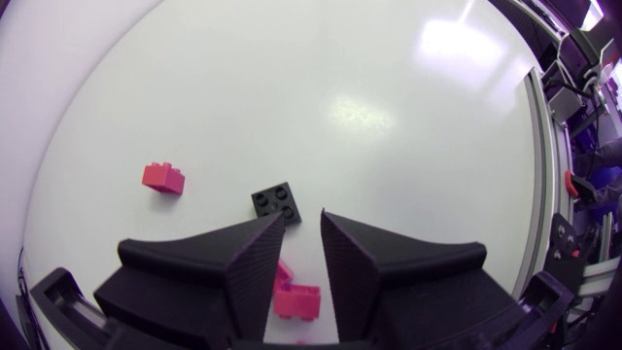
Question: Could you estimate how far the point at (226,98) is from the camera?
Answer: Its depth is about 233 mm.

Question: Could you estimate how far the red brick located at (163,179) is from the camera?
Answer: Its depth is about 168 mm.

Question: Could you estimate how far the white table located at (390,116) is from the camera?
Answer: Its depth is about 208 mm.

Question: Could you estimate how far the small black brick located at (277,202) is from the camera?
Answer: Its depth is about 166 mm.

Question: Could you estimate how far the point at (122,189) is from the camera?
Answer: Its depth is about 202 mm.

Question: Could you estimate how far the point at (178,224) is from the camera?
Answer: Its depth is about 183 mm.

